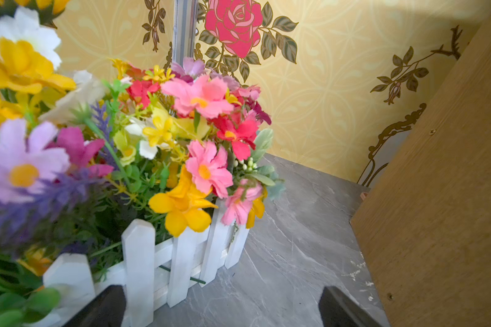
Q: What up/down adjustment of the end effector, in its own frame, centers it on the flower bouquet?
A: I'd say 5.6cm up.
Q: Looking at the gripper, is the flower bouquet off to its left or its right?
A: left
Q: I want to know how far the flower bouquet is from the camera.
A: Somewhere near 6.6cm.
